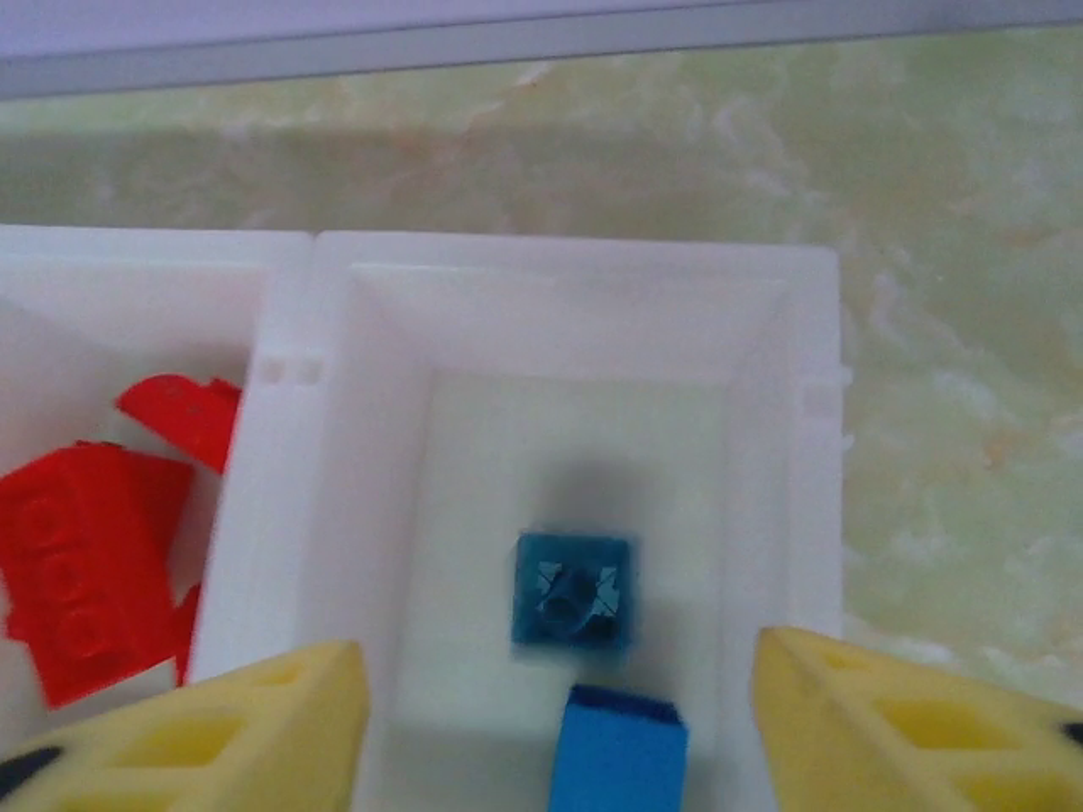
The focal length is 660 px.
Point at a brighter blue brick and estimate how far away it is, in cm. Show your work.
Pixel: (620, 748)
Edges: (557, 747), (685, 761)
Size in the image = sqrt((685 - 557)^2 + (761 - 747)^2) = 129 px
Real size: about 3.2 cm
Depth = focal length * real size / size in the image = 660 * 3.2 / 129 = 16.4 cm
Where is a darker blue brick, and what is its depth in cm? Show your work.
Pixel: (572, 589)
Edges: (515, 590), (633, 596)
Size in the image = sqrt((633 - 515)^2 + (596 - 590)^2) = 118 px
Real size: about 3.3 cm
Depth = focal length * real size / size in the image = 660 * 3.3 / 118 = 18.5 cm
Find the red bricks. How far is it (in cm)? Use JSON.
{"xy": [93, 567], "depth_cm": 17.5}
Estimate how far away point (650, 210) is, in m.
0.236
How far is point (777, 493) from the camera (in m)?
0.144
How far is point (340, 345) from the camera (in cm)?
15.1
